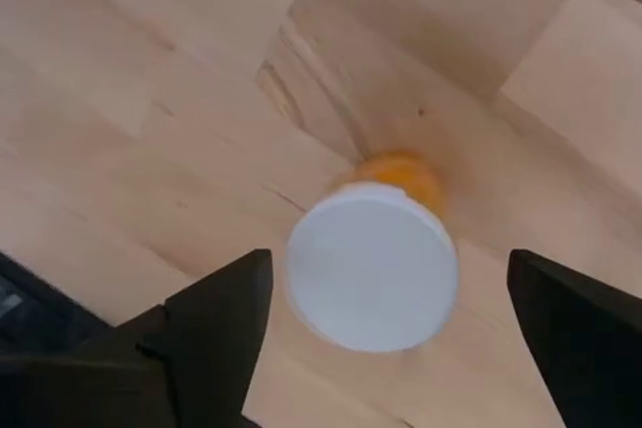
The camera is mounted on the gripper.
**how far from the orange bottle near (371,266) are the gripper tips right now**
My estimate: 7mm.

